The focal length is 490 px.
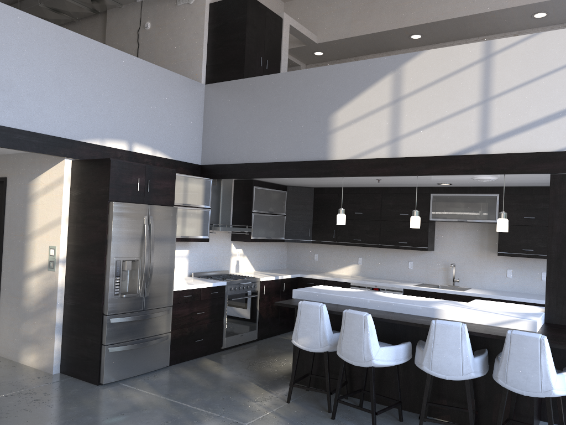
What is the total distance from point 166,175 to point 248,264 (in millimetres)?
2724

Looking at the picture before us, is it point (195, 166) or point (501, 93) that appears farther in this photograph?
point (195, 166)

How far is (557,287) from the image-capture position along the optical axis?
14.2 ft

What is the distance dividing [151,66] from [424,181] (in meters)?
3.68

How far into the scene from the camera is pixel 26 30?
461cm

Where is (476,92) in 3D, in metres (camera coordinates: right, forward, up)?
(1.88, 4.76, 1.24)

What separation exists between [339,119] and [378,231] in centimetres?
236

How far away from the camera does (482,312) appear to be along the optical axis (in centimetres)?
419

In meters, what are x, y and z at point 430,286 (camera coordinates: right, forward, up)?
(2.06, 6.83, -0.92)

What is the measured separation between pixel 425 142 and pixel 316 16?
13.1 ft

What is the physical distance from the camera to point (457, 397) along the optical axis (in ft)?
13.8

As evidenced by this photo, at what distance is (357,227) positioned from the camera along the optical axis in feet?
24.8

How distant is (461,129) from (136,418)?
395 cm

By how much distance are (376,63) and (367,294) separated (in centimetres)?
249

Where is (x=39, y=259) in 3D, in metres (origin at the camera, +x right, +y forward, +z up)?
(-2.57, 5.17, -0.41)

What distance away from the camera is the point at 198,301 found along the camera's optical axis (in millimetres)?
5763

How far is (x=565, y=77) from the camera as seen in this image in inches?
172

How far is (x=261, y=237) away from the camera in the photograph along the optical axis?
289 inches

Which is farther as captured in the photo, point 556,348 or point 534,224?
point 534,224

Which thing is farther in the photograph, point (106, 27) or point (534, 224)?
point (106, 27)

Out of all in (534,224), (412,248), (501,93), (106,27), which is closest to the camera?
(501,93)

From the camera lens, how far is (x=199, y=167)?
6626 millimetres

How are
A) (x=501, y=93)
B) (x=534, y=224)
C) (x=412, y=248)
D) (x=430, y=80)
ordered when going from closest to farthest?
(x=501, y=93), (x=430, y=80), (x=534, y=224), (x=412, y=248)
